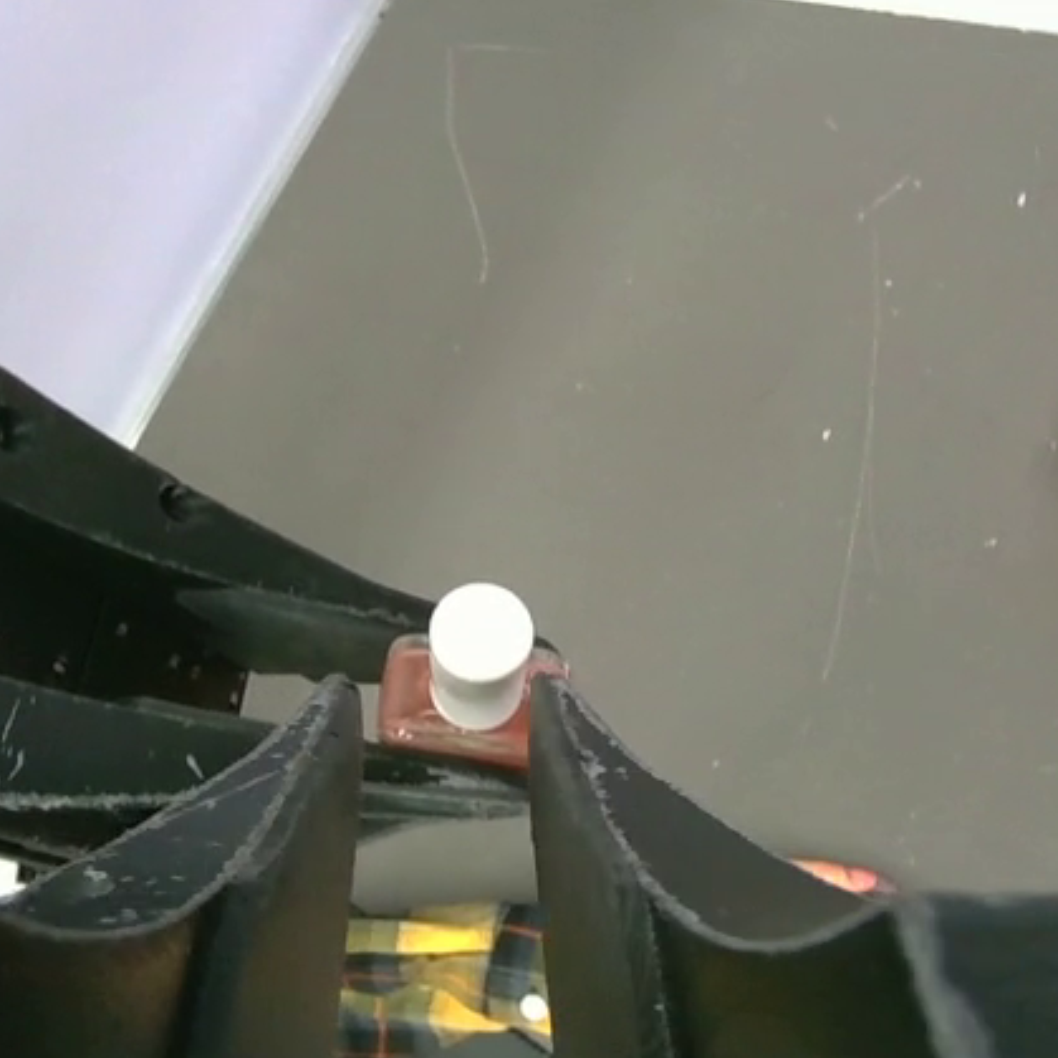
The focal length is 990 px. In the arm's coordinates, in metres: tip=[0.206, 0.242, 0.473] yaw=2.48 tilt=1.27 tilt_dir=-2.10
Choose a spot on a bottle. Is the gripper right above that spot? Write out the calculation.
Bottle: at (455, 685)
Where the gripper would land: (448, 692)
Error right in the image ~ 0.000 m
Error up in the image ~ 0.001 m
Image right, in the arm's axes = (cos(yaw), sin(yaw)) = (cos(2.48), sin(2.48)) = (-0.789, 0.614)
Image up, in the arm's axes = (-sin(yaw), cos(yaw)) = (-0.614, -0.789)
Move = error right * image right + error up * image up = 0.000 * (-0.789, 0.614) + 0.001 * (-0.614, -0.789) = (-0.001, -0.001) m
Goal = tip + move = (0.206, 0.242) + (-0.001, -0.001) = (0.205, 0.241) m
Length of the move = sqrt((-0.001)**2 + (-0.001)**2) = 0.001 m
Lined up (within 0.02 m)? 0.001 < 0.02, so yes
